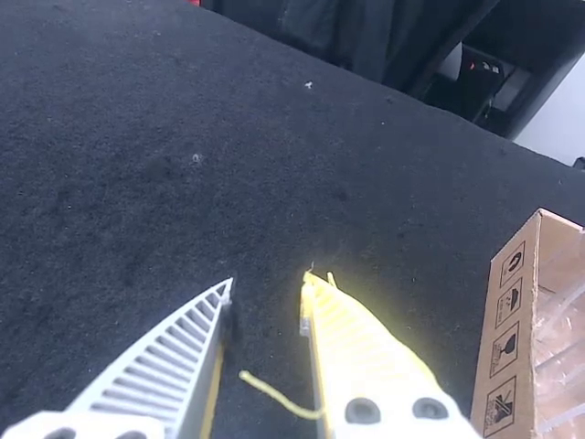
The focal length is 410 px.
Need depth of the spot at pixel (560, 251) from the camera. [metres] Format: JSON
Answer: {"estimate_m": 0.258}
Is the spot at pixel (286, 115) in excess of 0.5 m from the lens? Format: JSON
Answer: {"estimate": false}
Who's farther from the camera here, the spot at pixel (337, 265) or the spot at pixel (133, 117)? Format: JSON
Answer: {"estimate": "spot at pixel (133, 117)"}
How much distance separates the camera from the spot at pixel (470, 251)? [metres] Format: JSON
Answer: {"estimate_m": 0.301}
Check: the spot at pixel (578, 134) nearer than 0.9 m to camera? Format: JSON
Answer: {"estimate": false}
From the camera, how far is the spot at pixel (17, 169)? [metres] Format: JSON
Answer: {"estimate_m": 0.262}
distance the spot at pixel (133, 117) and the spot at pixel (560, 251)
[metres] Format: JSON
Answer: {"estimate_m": 0.310}
